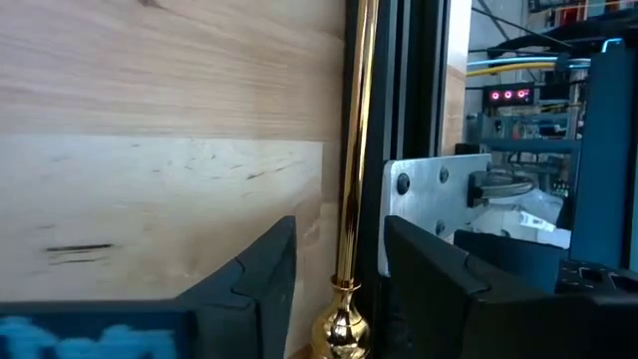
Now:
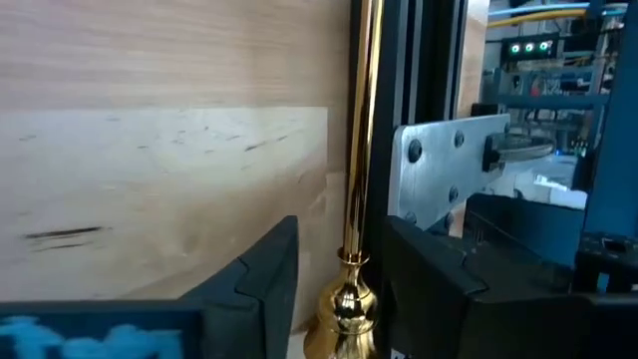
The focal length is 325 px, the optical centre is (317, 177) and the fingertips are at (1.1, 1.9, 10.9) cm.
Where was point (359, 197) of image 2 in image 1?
[352, 224]
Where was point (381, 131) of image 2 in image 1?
[372, 164]
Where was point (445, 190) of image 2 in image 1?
[432, 223]
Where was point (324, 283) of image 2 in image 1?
[317, 311]
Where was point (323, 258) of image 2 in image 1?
[316, 287]
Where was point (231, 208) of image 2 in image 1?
[232, 232]
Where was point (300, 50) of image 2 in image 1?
[299, 90]
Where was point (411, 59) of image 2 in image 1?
[398, 100]
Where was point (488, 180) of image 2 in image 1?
[474, 216]
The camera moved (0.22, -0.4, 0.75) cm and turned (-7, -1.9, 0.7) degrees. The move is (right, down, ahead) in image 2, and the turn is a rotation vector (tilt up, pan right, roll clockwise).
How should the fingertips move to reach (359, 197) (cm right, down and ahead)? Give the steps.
In image 1: (352, 224)
Lens distortion: small
With the camera's turn undone = (352, 224) rotated by (7, 1.9, -0.7) degrees = (363, 184)
Parallax in y = 184 - 197 = -13 px
Pixels from centre = 184 - 177 = 7 px
Depth = (focal length * move down - pixels from centre * move ahead) / parallax = (325 * (-0.4) - 7 * 0.75) / (-13) = (-130 - 5.25) / (-13) = -135.25 / (-13) = 10.4 cm
Right of the camera = (x - centre x) * depth / focal length = (359 - 317) * 10.4 / 325 = 1.3 cm
Down from the camera = (y - centre y) * depth / focal length = (197 - 177) * 10.4 / 325 = 0.6 cm
Offset = (right, down, depth) - fingertips = (1.3, 0.6, 10.4) - (1.1, 1.9, 10.9) = (0.2, -1.3, -0.5) cm
Between the fingers? maybe
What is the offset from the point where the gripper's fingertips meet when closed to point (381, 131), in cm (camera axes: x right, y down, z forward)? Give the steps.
In image 1: (372, 164)
Lens distortion: small
With the camera's turn undone = (372, 164) rotated by (7, 1.9, -0.7) degrees = (384, 123)
Parallax in y = 123 - 131 = -8 px, too small to triangulate
Estimated depth ≈ 12.4 cm
Right of the camera = (x - centre x) * depth / focal length = (381 - 317) * 12.4 / 325 = 2.4 cm
Down from the camera = (y - centre y) * depth / focal length = (131 - 177) * 12.4 / 325 = -1.8 cm
Offset = (right, down, depth) - fingertips = (2.4, -1.8, 12.4) - (1.1, 1.9, 10.9) = (1.3, -3.7, 1.5) cm
Between the fingers? no
